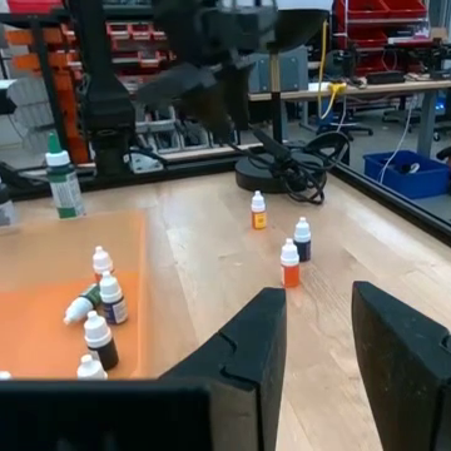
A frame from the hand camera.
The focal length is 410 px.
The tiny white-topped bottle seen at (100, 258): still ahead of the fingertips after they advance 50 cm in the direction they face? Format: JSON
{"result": false}

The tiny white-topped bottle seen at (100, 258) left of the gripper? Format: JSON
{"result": true}

